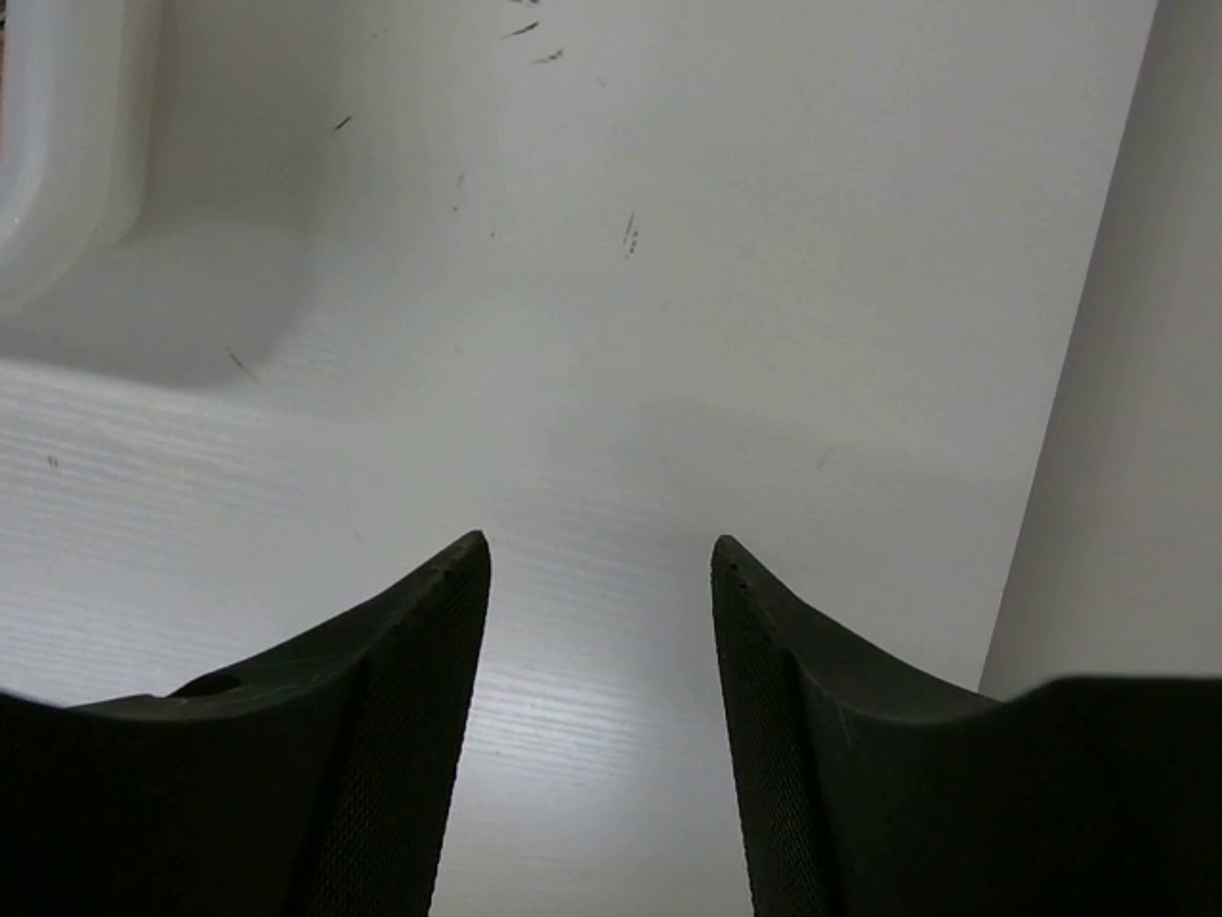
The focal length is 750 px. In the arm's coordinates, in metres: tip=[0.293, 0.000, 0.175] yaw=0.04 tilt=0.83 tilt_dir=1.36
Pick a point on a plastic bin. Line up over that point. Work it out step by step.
Plastic bin: at (79, 56)
Going straight down, the gripper lands at: (513, 469)
Offset right in the picture: about -0.101 m
Offset up in the picture: about 0.101 m
Picture right, in the arm's axes = (cos(yaw), sin(yaw)) = (cos(0.04), sin(0.04)) = (0.999, 0.040)
Picture up, in the arm's axes = (-sin(yaw), cos(yaw)) = (-0.040, 0.999)
Move = offset right * picture right + offset up * picture up = -0.101 * (0.999, 0.040) + 0.101 * (-0.040, 0.999) = (-0.105, 0.097) m
New position = tip + move = (0.293, 0.000) + (-0.105, 0.097) = (0.188, 0.097) m
Length of the move = sqrt((-0.105)^2 + 0.097^2) = 0.143 m
Lined up before moving (within 0.02 m)? 0.143 >= 0.02, so no
